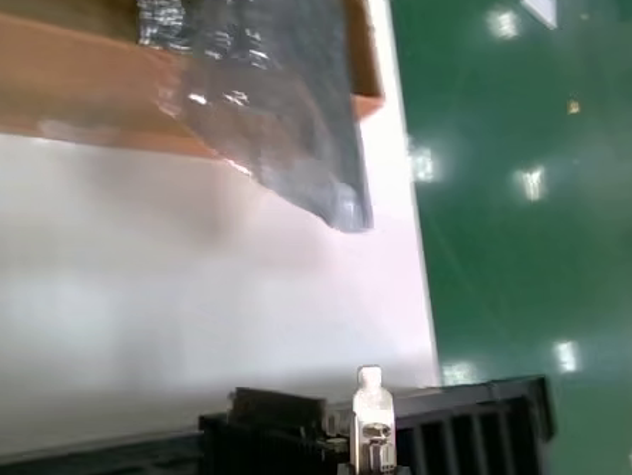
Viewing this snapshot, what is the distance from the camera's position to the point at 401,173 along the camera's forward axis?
0.735 metres

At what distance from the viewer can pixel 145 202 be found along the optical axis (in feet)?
1.717

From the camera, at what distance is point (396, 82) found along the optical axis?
77.9 centimetres

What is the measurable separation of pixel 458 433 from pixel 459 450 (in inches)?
0.61

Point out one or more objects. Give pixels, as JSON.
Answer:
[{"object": "graphics card", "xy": [371, 465]}]

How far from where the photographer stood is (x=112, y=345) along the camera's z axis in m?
0.473

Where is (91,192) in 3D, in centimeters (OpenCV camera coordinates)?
(-19.6, -3.9, 49.8)

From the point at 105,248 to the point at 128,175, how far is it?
74mm

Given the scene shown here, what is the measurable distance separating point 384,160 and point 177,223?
0.987 feet

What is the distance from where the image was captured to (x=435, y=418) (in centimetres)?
49.1

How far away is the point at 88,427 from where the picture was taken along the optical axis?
0.445 metres

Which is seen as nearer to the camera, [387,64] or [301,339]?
[301,339]

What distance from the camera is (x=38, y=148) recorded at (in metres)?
0.484

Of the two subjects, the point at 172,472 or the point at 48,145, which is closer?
the point at 172,472

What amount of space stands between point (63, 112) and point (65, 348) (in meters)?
0.185

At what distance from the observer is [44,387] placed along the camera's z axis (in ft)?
1.429

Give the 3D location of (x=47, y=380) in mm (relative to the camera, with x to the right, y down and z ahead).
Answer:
(-211, 113, 438)

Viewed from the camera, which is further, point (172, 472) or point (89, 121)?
point (89, 121)
